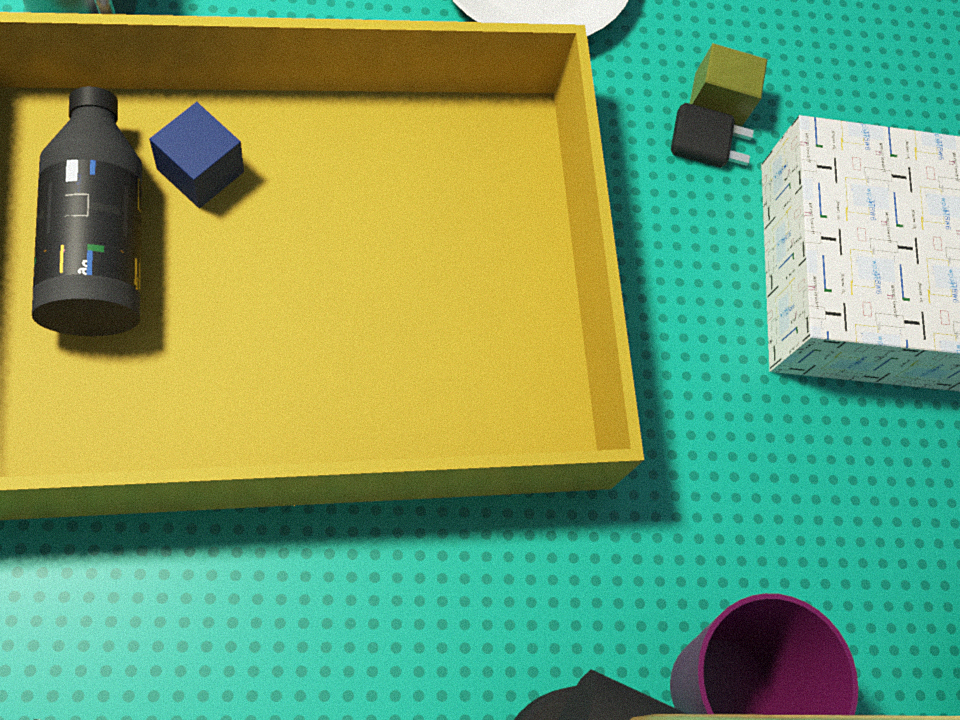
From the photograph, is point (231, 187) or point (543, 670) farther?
point (231, 187)

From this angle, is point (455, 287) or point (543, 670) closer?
point (543, 670)

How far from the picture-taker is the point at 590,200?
2.364ft

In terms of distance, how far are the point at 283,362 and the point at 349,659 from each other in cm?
18.9

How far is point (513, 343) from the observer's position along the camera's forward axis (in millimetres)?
740

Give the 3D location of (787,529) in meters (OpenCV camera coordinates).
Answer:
(0.201, 0.111, 0.728)

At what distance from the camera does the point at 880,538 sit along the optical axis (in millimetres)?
735

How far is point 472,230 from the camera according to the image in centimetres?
76.3

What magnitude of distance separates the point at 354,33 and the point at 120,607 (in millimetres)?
385

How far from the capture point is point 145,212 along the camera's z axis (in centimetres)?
73.2

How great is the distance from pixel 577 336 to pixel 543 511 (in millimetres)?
122

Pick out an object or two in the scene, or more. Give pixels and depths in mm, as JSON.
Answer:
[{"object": "block", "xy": [729, 82], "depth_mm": 791}, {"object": "bottle", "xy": [88, 223], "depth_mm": 659}]

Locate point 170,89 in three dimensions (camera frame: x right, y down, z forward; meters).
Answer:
(-0.212, -0.185, 0.765)

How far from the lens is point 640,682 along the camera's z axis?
2.233 feet

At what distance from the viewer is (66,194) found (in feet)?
2.177

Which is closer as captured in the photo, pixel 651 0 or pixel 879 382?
pixel 879 382

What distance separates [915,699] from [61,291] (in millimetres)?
577

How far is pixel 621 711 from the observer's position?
1.686 ft
